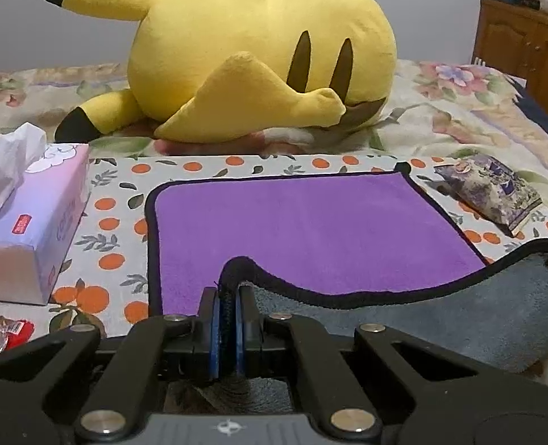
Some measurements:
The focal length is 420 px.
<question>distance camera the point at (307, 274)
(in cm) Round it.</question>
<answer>33 cm</answer>
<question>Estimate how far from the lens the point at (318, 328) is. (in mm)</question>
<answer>100 mm</answer>
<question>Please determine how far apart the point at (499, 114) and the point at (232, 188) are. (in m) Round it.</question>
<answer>0.70 m</answer>
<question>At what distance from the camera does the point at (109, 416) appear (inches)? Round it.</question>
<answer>2 in</answer>
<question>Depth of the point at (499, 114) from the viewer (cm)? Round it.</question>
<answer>82 cm</answer>
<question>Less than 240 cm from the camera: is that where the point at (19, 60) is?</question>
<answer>yep</answer>
